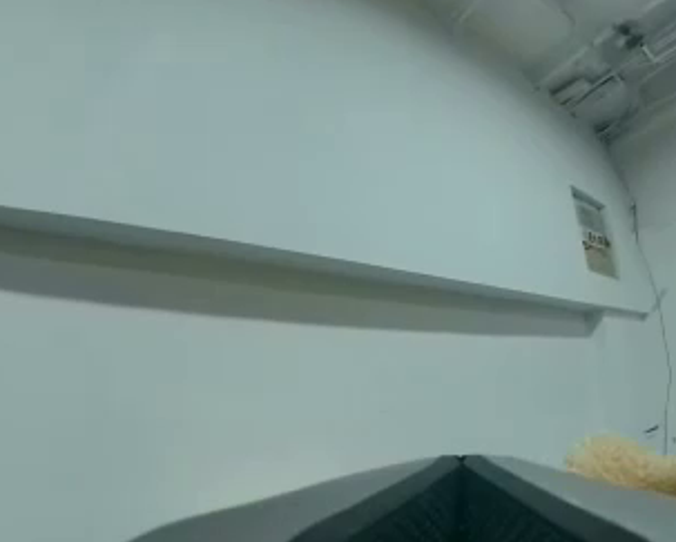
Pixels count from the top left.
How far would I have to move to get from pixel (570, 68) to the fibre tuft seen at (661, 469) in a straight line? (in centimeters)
They're about 243.8 cm apart.
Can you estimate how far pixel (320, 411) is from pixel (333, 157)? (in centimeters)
The distance is about 75.3 cm.
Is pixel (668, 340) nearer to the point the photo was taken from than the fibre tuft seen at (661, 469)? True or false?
False
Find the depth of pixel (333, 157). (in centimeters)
103.3 cm, roughly.
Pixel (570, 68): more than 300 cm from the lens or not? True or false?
False
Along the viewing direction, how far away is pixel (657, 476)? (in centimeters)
Looks like 8.8 cm.
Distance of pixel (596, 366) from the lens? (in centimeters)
About 144.2 cm from the camera.
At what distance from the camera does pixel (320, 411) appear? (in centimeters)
That's 94.8 cm.
